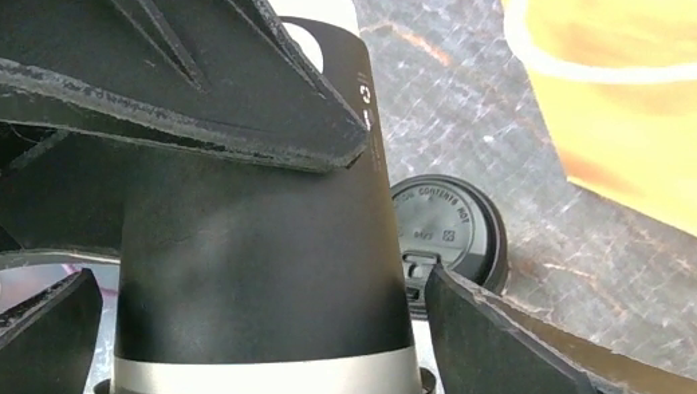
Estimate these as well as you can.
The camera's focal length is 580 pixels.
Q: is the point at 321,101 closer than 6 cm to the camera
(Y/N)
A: N.
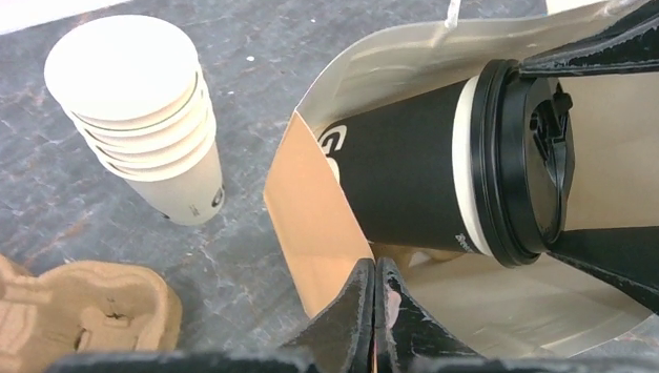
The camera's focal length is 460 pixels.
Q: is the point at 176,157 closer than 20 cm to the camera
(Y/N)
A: N.
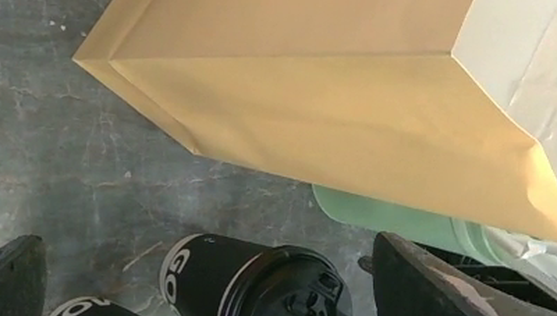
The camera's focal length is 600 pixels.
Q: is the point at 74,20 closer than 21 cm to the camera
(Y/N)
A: N.
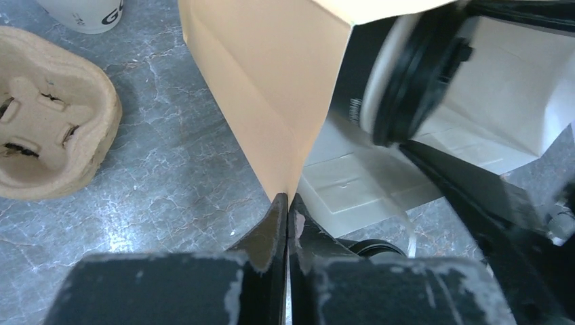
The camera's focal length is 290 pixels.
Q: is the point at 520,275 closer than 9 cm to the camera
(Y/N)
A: N.
